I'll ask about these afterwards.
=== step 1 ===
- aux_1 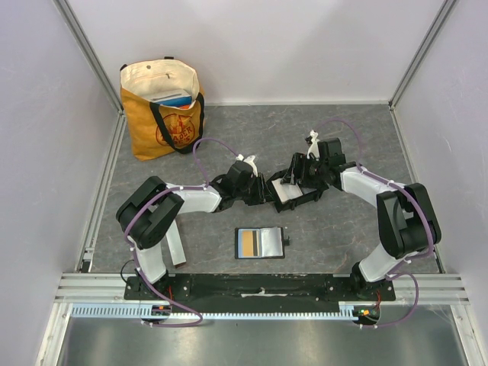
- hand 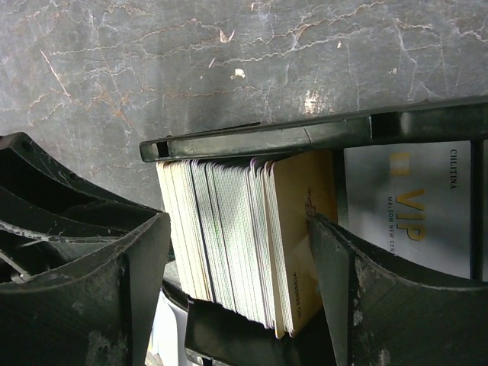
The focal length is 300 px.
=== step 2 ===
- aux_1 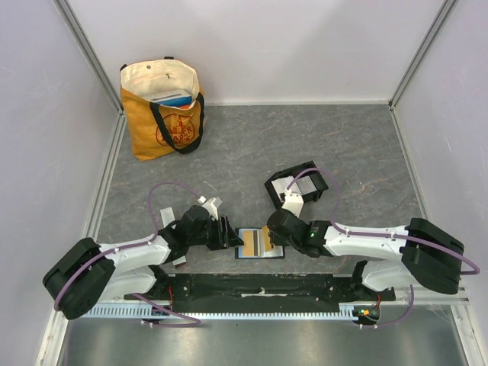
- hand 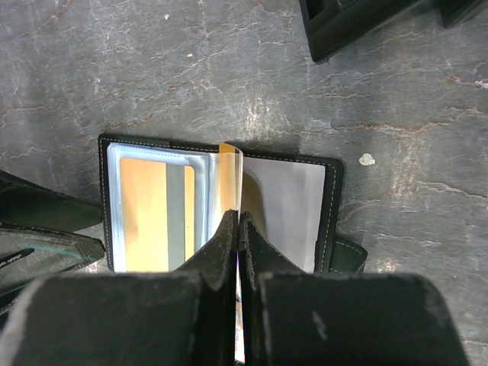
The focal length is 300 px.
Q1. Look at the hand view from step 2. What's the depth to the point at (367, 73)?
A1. 14.1 centimeters

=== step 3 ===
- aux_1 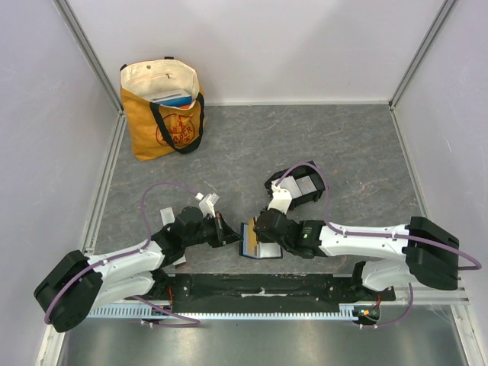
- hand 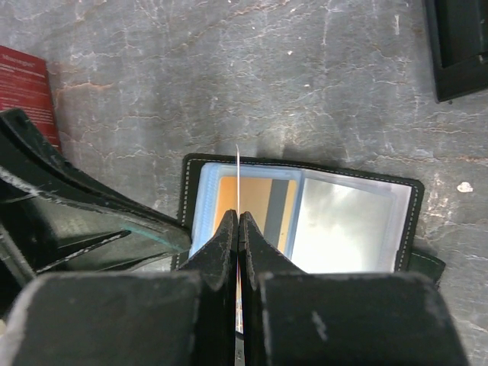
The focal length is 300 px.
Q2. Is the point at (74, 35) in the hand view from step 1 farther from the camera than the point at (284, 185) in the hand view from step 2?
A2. Yes

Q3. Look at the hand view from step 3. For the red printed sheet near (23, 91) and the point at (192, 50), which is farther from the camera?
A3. The red printed sheet near (23, 91)

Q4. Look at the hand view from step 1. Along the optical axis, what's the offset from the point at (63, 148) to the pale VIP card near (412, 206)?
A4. -19.6 centimeters

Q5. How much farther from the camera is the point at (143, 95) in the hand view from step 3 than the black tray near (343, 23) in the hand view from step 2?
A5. 16.3 centimeters

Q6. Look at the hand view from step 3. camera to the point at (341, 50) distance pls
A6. 19.0 centimeters

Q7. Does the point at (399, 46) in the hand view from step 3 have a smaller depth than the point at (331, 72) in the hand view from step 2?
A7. No

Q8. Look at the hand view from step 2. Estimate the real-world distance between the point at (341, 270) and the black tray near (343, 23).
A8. 12.2 centimeters

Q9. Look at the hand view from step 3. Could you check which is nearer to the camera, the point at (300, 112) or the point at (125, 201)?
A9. The point at (125, 201)

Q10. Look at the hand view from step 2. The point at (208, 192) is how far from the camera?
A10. 17.8 centimeters

